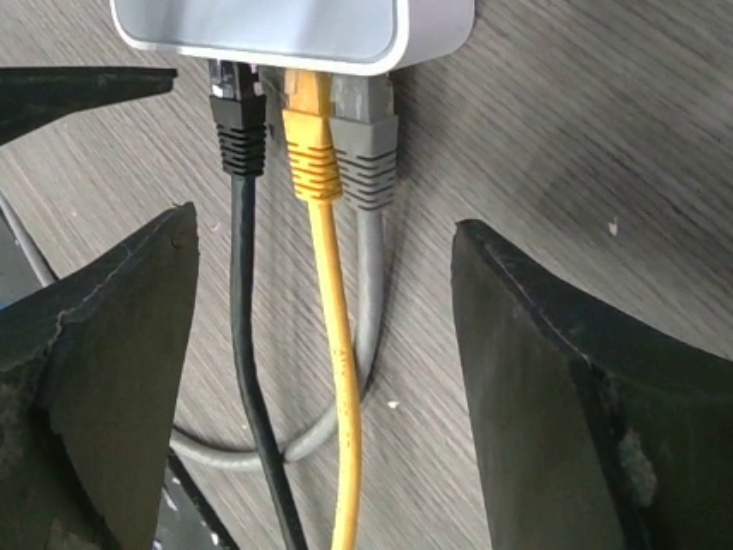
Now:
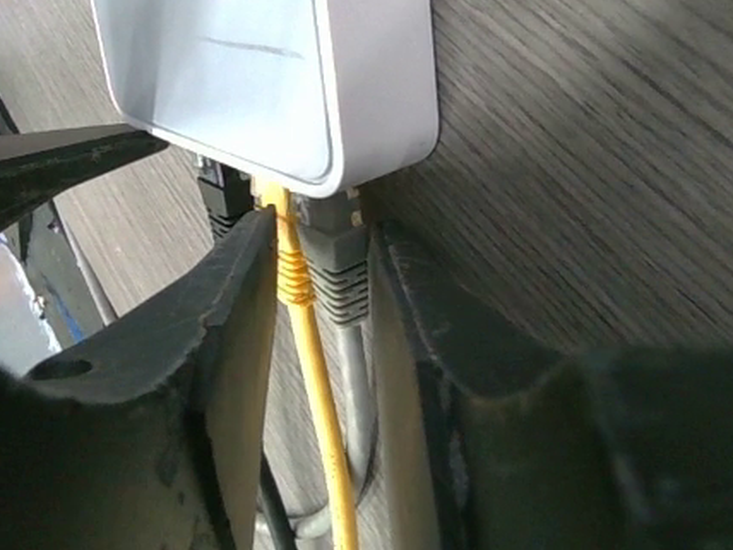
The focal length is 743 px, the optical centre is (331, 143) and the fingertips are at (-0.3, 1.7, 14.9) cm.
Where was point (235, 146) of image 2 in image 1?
[276, 42]
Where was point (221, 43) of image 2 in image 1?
out of view
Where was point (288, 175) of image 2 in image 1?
[338, 59]
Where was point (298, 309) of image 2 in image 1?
[320, 206]
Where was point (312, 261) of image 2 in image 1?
[344, 152]
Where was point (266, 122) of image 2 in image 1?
[320, 10]
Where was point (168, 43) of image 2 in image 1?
out of view
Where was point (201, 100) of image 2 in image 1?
[242, 3]
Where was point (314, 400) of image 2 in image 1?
[327, 296]
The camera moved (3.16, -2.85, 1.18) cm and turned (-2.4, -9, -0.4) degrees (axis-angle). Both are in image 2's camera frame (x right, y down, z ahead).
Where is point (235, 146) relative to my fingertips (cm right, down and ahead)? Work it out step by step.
Match in image 1: (276, 42)
Lens distortion: small
With the camera's turn undone = (276, 42) rotated by (2.4, 9, 0.4) degrees = (394, 10)
Shift in x = 394 - 235 = 159 px
Pixels from centre = 394 - 331 = 63 px
Depth = (focal length * move right - pixels from centre * move ahead) / shift = (743 * 3.16 - 63 * 1.18) / 159 = (2347.88 - 74.34) / 159 = 2273.54 / 159 = 14.3 cm
Right of the camera = (x - centre x) * depth / focal length = (235 - 331) * 14.3 / 743 = -1.8 cm
Down from the camera = (y - centre y) * depth / focal length = (146 - 143) * 14.3 / 743 = 0.1 cm
Offset = (right, down, depth) - fingertips = (-1.8, 0.1, 14.3) - (-0.3, 1.7, 14.9) = (-1.5, -1.6, -0.6) cm
Between the fingers? maybe
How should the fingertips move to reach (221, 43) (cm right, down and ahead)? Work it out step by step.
Match in image 1: out of view, so can't triangulate
Estimated depth ~ 13.9 cm
Right of the camera = (x - centre x) * depth / focal length = (221 - 331) * 13.9 / 743 = -2.1 cm
Down from the camera = (y - centre y) * depth / focal length = (43 - 143) * 13.9 / 743 = -1.9 cm
Offset = (right, down, depth) - fingertips = (-2.1, -1.9, 13.9) - (-0.3, 1.7, 14.9) = (-1.8, -3.6, -1.0) cm
Between the fingers? no
